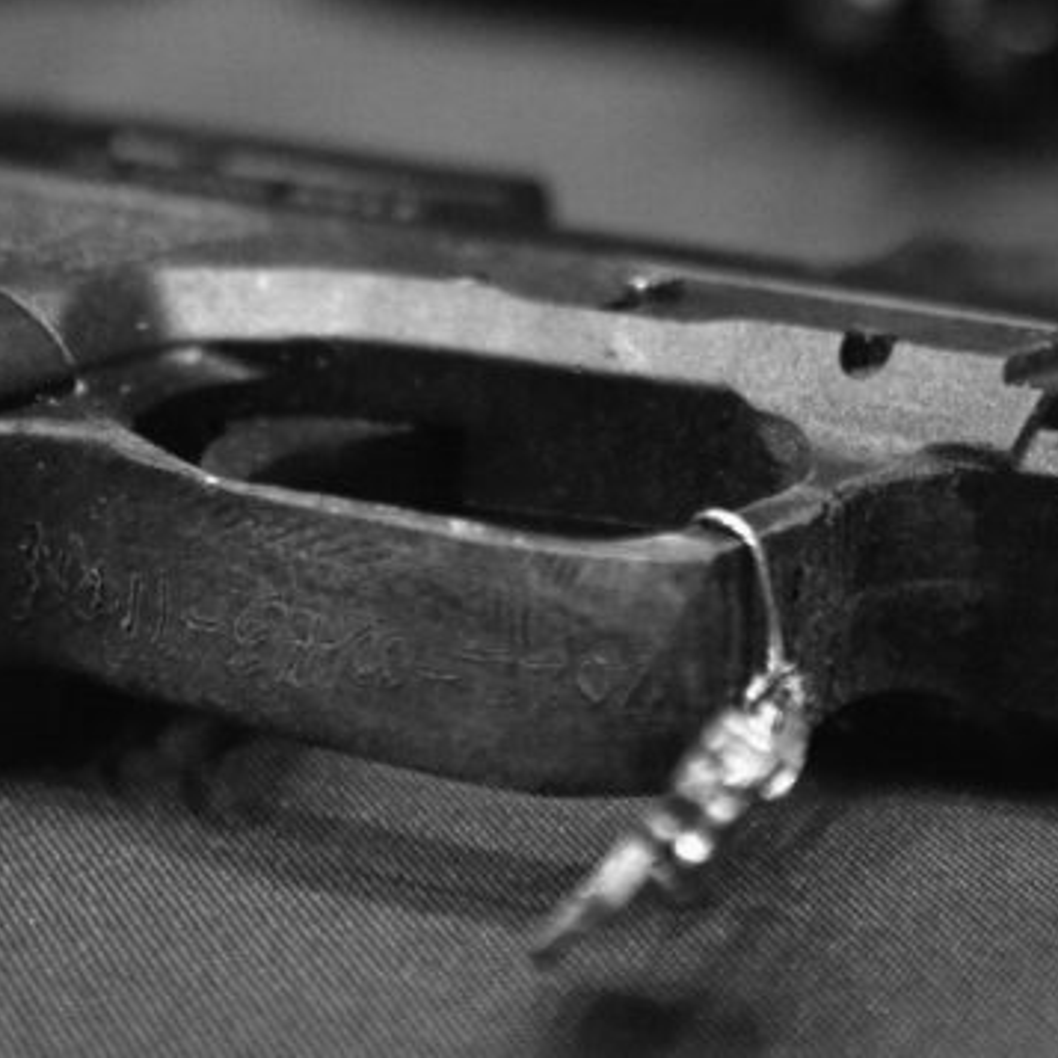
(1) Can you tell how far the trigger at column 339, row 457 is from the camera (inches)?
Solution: Close to 13.6 in.
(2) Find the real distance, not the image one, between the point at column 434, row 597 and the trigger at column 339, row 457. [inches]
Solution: ~1.4 in
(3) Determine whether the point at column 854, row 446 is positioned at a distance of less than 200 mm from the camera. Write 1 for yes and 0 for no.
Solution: 0
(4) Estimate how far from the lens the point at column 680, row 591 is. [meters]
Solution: The depth is 0.304 m.
